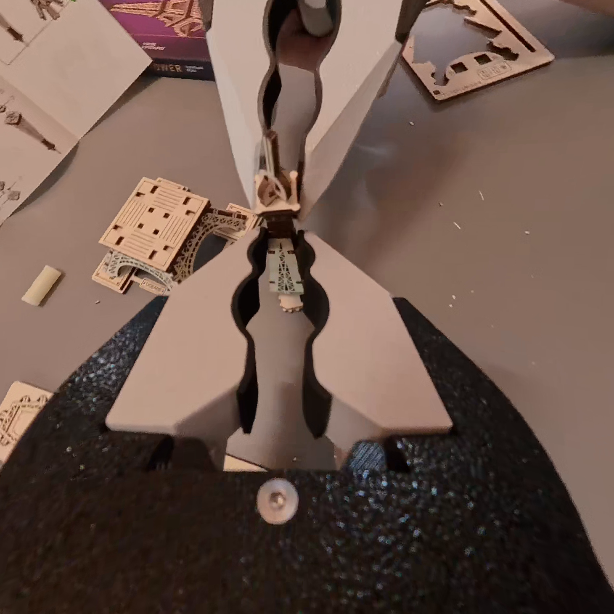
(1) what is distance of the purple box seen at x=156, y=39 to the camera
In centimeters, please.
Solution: It's 24.1 centimeters away.
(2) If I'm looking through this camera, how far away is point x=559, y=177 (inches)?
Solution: Roughly 8.5 inches.
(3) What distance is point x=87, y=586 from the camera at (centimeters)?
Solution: Estimated at 4.4 centimeters.
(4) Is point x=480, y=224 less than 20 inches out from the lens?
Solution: yes
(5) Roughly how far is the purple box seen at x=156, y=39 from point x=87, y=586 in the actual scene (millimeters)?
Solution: I get 335 millimeters.
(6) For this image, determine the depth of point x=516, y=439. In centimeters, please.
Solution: The camera is 6.9 centimeters from point x=516, y=439.
